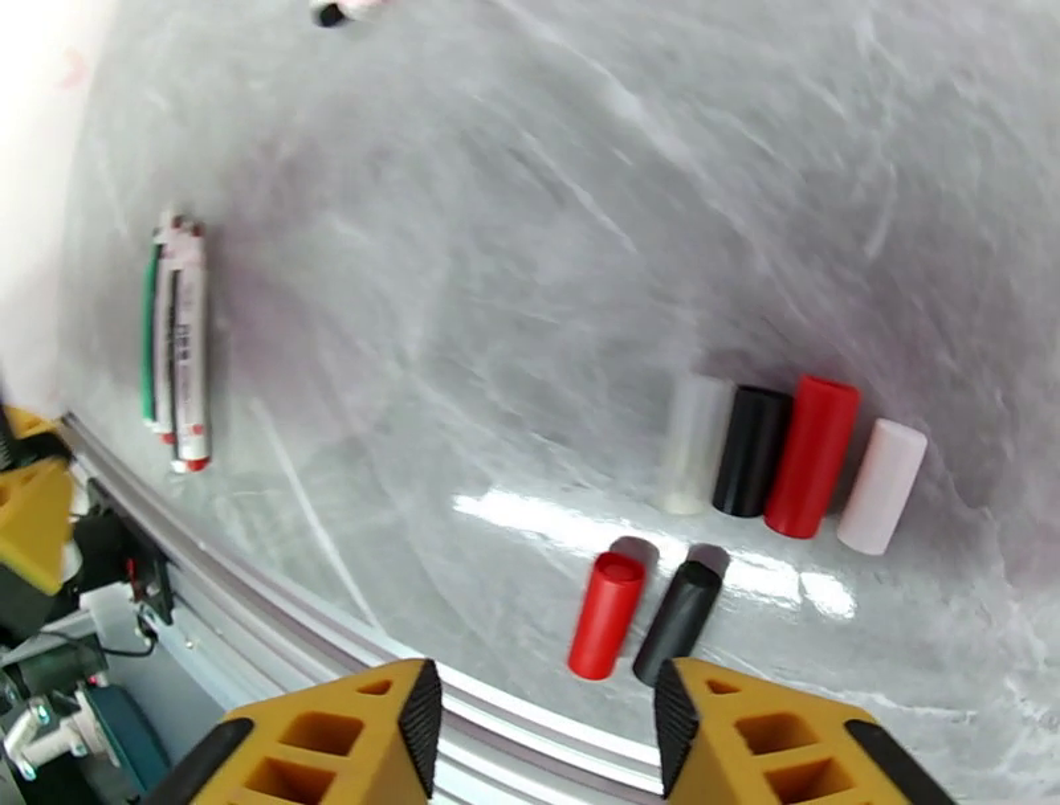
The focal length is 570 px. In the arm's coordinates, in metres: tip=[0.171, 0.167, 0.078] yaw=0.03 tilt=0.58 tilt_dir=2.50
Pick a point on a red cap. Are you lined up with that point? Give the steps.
Red cap: pixel (616, 580)
Going straight down, the gripper lands at: (670, 544)
Offset right in the picture ≈ -0.011 m
Offset up in the picture ≈ -0.008 m
Picture right, in the arm's axes = (cos(yaw), sin(yaw)) = (cos(0.03), sin(0.03)) = (1.000, 0.030)
Picture up, in the arm's axes = (-sin(yaw), cos(yaw)) = (-0.030, 1.000)
Move = offset right × picture right + offset up × picture up = -0.011 × (1.000, 0.030) + (-0.008) × (-0.030, 1.000) = (-0.011, -0.008) m
New position = tip + move = (0.171, 0.167) + (-0.011, -0.008) = (0.160, 0.159) m
Length of the move = √((-0.011)² + (-0.008)²) = 0.014 m
Lined up (within 0.02 m)? 0.014 < 0.02, so yes
